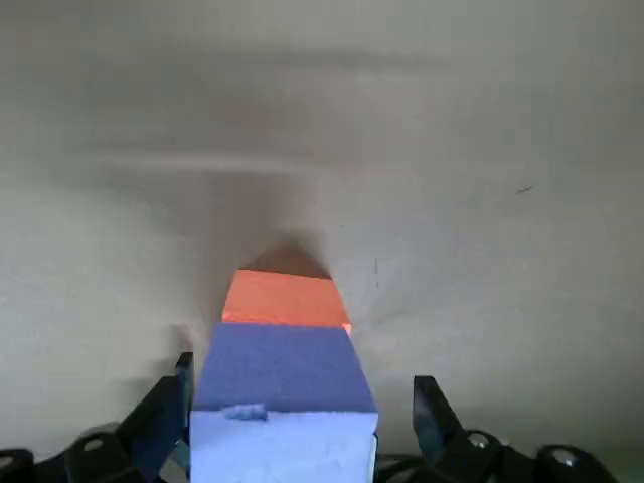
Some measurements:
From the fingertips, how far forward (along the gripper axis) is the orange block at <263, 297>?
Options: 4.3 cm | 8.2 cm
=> 4.3 cm
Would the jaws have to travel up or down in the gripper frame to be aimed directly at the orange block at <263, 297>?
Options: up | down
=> up
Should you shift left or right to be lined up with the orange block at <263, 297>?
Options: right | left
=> left
